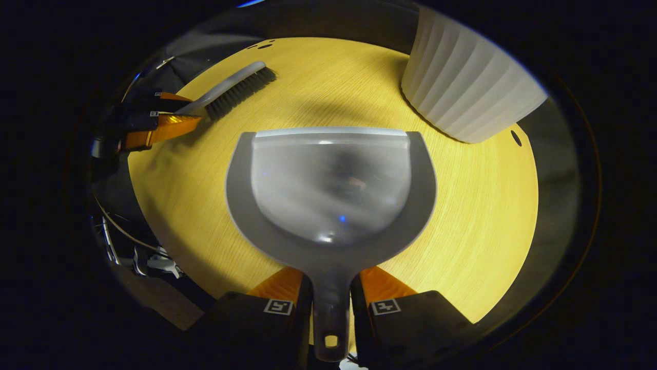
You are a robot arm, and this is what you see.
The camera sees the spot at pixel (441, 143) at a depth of 8 inches.
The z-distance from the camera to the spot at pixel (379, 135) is 6 inches.
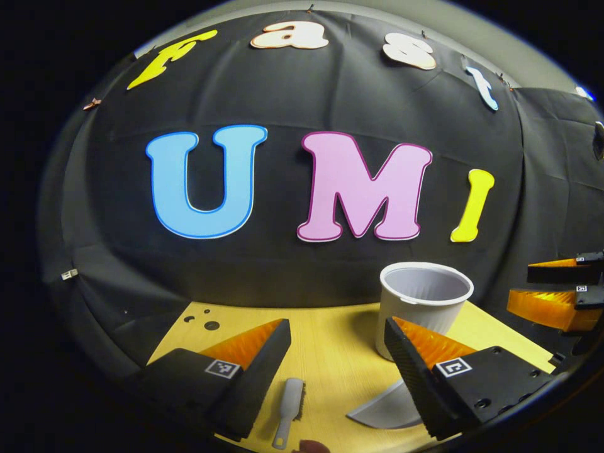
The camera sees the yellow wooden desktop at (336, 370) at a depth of 13 inches.
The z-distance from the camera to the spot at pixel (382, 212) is 18 inches.
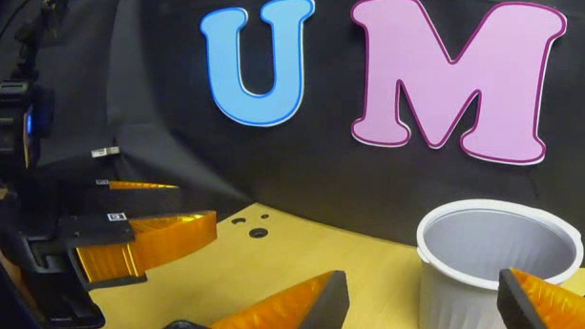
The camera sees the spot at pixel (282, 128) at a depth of 28 inches.
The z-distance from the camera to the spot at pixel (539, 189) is 16 inches.
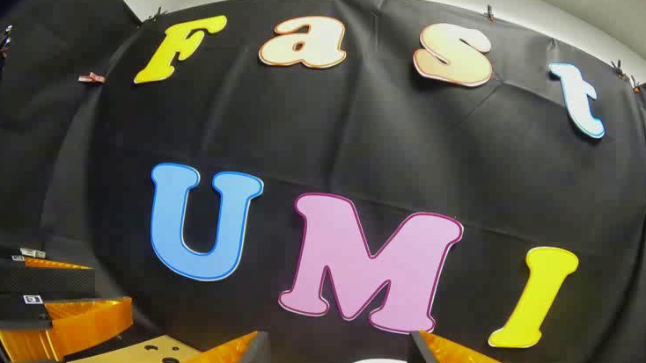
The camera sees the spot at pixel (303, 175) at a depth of 24 inches.
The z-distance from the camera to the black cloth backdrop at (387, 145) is 24 inches.
